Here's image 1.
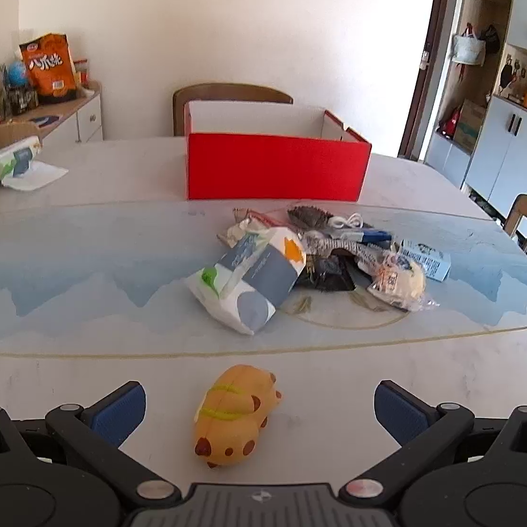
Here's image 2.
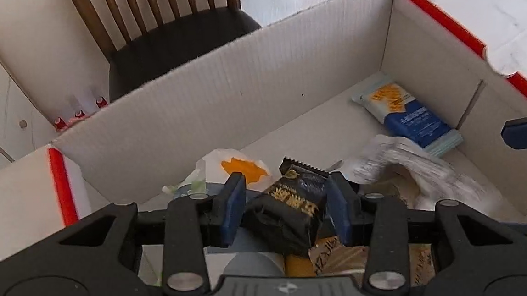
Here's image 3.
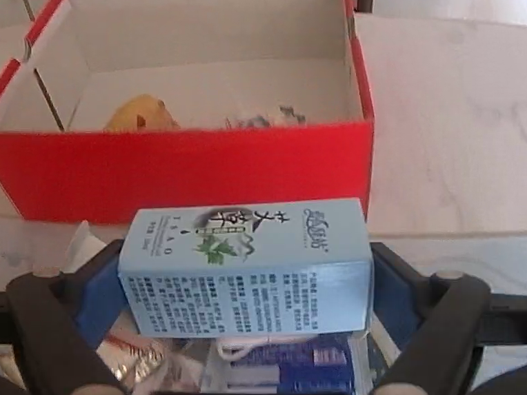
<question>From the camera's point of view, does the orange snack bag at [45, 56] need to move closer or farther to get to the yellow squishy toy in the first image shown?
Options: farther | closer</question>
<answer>closer</answer>
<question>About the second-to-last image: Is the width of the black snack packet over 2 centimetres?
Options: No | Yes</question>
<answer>Yes</answer>
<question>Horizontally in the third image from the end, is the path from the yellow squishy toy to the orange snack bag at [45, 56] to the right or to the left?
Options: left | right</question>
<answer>left</answer>
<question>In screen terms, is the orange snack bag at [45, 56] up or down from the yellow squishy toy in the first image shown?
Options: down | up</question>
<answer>up</answer>
